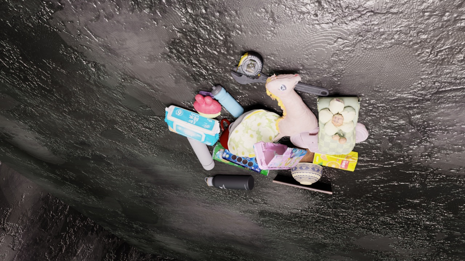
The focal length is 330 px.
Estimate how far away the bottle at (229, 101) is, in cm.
102.7
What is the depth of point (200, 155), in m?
1.290
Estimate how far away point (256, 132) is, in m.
1.017
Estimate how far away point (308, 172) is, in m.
1.167
